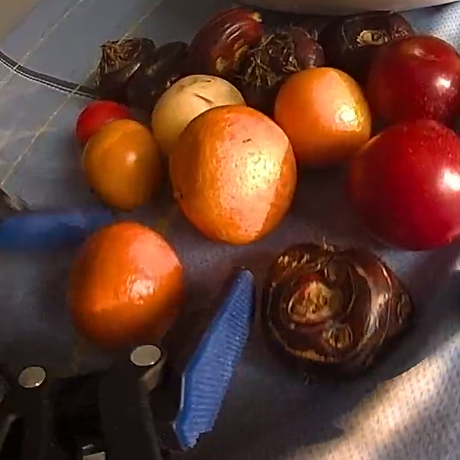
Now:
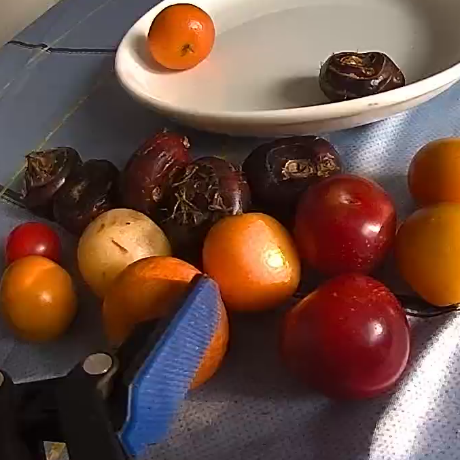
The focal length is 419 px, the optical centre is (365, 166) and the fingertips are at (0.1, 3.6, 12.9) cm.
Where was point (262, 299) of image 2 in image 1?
[333, 147]
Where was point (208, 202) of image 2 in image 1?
[282, 64]
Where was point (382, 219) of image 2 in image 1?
[453, 73]
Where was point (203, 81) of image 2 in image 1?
out of view
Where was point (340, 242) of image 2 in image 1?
[411, 90]
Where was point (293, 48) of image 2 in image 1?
out of view
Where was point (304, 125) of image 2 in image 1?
out of view
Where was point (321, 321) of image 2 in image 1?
[390, 159]
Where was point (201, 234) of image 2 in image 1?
[274, 90]
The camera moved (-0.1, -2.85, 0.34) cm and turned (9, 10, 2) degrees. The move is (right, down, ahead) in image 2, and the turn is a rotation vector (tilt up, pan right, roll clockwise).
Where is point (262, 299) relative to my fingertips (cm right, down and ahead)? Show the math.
In image 1: (333, 147)
Lens distortion: too large to triangulate
Depth by eye ≈ 13.5 cm
Right of the camera ≈ -3.5 cm
Down from the camera ≈ 4.5 cm
Offset = (right, down, depth) - fingertips = (-3.5, 4.5, 13.5) - (0.1, 3.6, 12.9) = (-3.6, 0.9, 0.6) cm
If I closed now, would that point be between the fingertips? maybe
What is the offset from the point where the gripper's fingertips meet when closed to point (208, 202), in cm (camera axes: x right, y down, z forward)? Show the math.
In image 1: (282, 64)
Lens distortion: too large to triangulate
Depth by eye ≈ 15.8 cm
Right of the camera ≈ -6.2 cm
Down from the camera ≈ 1.4 cm
Offset = (right, down, depth) - fingertips = (-6.2, 1.4, 15.8) - (0.1, 3.6, 12.9) = (-6.3, -2.2, 2.9) cm
If I closed now, would that point be between the fingertips? no
